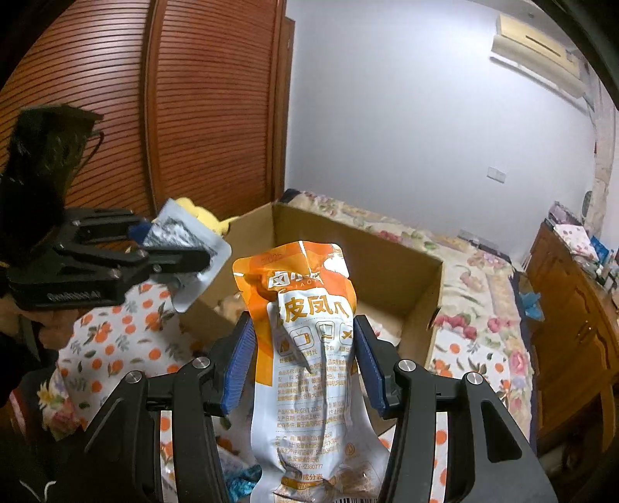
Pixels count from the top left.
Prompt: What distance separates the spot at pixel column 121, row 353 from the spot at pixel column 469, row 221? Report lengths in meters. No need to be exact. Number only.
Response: 2.28

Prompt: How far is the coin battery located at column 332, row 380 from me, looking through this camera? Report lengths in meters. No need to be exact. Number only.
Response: can't see any coin battery

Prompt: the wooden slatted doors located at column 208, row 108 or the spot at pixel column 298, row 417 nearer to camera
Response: spot at pixel column 298, row 417

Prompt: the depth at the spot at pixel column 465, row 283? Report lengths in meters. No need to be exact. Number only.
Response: 0.91

